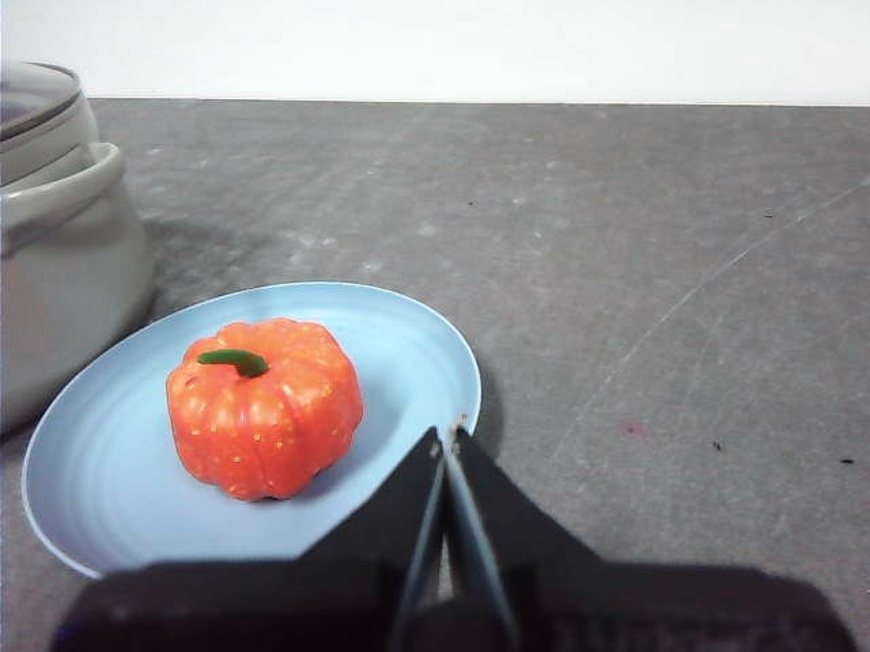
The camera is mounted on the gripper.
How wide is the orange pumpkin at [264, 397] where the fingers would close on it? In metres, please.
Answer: 0.075
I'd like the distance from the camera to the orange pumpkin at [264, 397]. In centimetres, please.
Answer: 23.8
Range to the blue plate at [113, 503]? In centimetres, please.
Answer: 26.4
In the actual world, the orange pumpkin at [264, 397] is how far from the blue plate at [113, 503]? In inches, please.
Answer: 3.6
